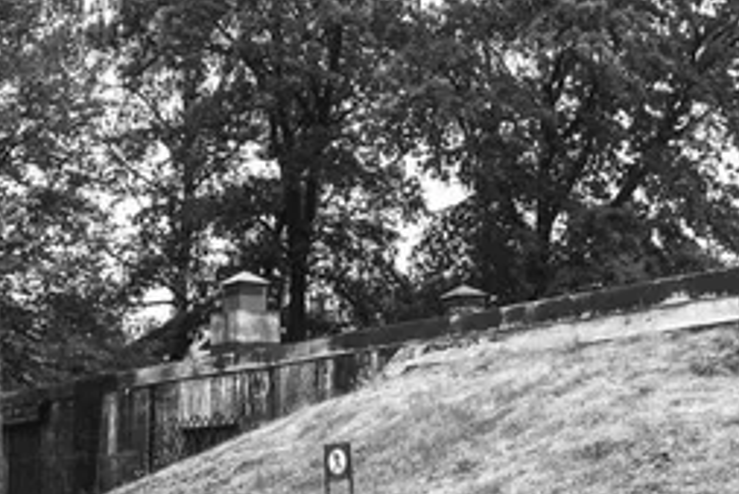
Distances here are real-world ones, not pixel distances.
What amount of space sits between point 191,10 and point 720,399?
2129 centimetres

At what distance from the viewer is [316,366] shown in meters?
16.3

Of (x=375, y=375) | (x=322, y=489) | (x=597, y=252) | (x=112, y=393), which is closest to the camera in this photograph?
(x=322, y=489)

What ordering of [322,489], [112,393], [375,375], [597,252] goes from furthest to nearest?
[597,252], [112,393], [375,375], [322,489]

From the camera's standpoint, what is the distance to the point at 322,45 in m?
31.3

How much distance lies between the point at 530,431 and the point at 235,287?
724 cm

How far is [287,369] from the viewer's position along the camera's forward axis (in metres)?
16.7

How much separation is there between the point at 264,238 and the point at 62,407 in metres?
12.5

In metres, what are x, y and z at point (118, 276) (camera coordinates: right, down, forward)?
(-5.33, 0.62, 34.08)

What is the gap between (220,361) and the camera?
17683 mm

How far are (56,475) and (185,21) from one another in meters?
12.5

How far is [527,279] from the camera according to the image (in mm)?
29541

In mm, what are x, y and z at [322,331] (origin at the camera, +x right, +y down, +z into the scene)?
(-962, 1734, 33069)

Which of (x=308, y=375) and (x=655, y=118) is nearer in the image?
(x=308, y=375)

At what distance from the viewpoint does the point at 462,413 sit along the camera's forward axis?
505 inches

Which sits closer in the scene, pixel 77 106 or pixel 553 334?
pixel 553 334

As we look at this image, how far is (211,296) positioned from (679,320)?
805 inches

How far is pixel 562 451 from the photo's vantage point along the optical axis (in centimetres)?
1100

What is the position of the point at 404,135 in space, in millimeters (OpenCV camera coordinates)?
(657, -2096, 30479)

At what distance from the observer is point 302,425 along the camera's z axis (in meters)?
14.9

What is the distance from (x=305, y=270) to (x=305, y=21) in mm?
5194

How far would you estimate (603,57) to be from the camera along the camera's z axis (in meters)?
27.5

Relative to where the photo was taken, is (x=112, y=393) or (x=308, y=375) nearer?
(x=308, y=375)
